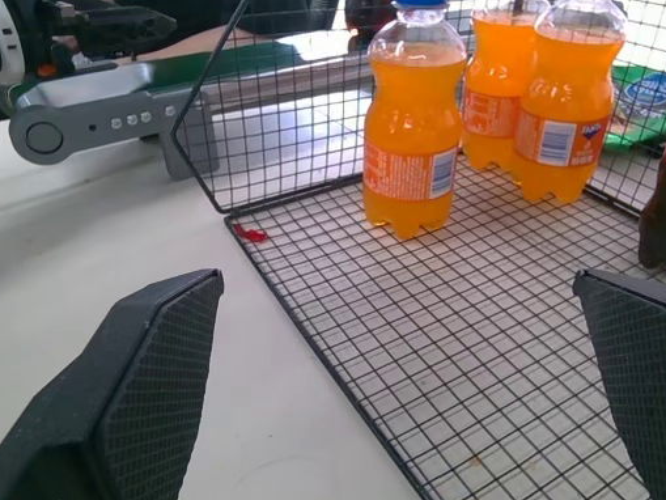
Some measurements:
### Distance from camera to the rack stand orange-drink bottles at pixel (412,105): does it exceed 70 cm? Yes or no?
no

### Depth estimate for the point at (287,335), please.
27.9 cm

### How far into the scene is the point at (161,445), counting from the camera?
7.1 cm

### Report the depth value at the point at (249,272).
32.7 cm

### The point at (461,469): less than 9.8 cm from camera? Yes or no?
no

